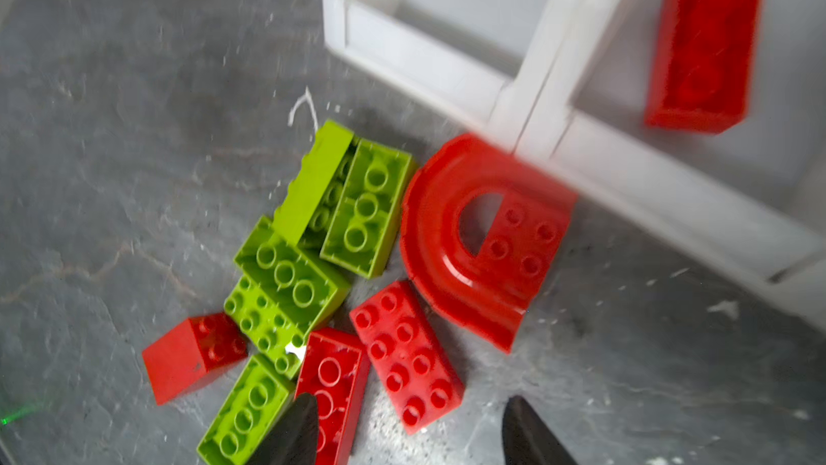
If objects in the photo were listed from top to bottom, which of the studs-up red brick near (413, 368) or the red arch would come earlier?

the red arch

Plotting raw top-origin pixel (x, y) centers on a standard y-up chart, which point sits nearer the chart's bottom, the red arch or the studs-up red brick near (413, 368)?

the red arch

